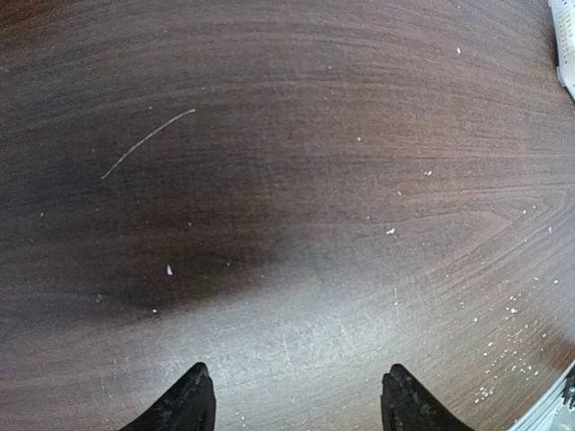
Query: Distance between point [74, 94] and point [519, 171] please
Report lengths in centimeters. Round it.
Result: approximately 33 cm
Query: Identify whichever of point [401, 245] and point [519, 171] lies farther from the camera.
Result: point [519, 171]
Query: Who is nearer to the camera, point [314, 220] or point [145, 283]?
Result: point [145, 283]
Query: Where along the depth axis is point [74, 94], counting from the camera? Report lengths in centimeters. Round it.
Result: approximately 11 cm
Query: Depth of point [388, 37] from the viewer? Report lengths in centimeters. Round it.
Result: approximately 17 cm
